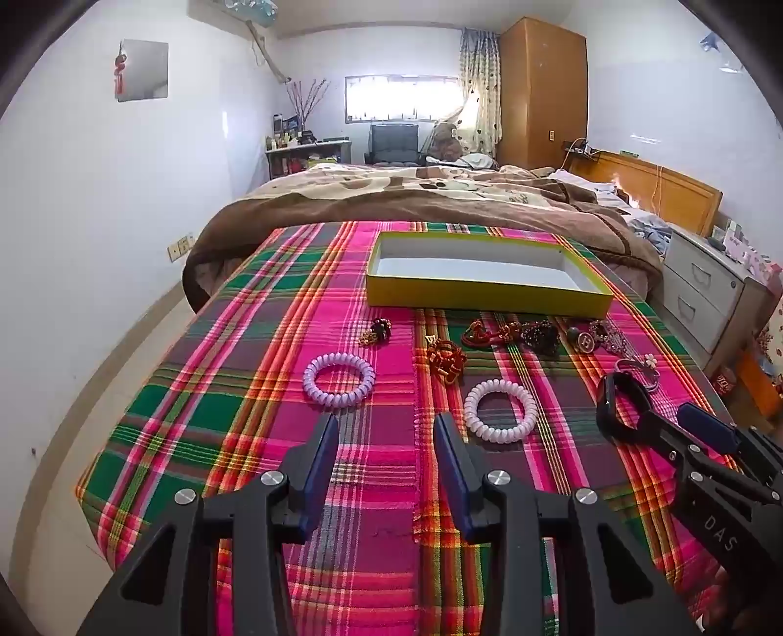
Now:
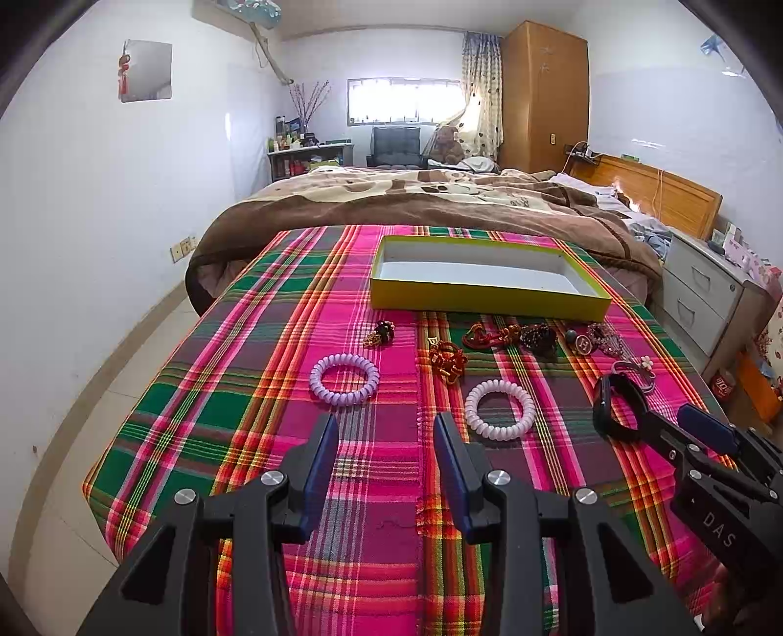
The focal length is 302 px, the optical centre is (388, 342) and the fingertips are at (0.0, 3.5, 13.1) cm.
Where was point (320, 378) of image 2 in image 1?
[313, 379]
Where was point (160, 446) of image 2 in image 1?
[151, 449]
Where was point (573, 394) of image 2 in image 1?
[575, 393]
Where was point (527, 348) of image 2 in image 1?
[528, 346]
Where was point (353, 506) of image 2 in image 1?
[347, 513]
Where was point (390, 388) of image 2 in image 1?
[386, 389]
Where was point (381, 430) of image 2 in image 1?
[377, 433]
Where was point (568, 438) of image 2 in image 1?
[571, 439]
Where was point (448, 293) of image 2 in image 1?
[446, 289]
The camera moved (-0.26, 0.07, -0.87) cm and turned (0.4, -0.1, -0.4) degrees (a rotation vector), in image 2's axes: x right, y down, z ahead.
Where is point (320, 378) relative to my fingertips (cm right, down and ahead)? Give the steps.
Same point in image 1: (313, 379)
Lens distortion: small
Without the rotation = (313, 379) rotated by (-0.4, 0.1, 0.4) degrees = (313, 381)
Disparity in x = 313 - 320 = -7 px, too small to triangulate
Depth ≈ 22.5 cm
Right of the camera ≈ -5.2 cm
Down from the camera ≈ 2.8 cm
Offset = (right, down, depth) - fingertips = (-5.2, 2.8, 22.5) - (0.0, 3.5, 13.1) = (-5.2, -0.7, 9.4) cm
Would closing now pinch that exact spot? no
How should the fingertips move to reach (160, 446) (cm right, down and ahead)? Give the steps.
Same point in image 1: (151, 449)
Lens distortion: too large to triangulate
Depth ≈ 16.4 cm
Right of the camera ≈ -16.6 cm
Down from the camera ≈ 7.6 cm
Offset = (right, down, depth) - fingertips = (-16.6, 7.6, 16.4) - (0.0, 3.5, 13.1) = (-16.6, 4.1, 3.3) cm
Would closing now pinch that exact spot? no
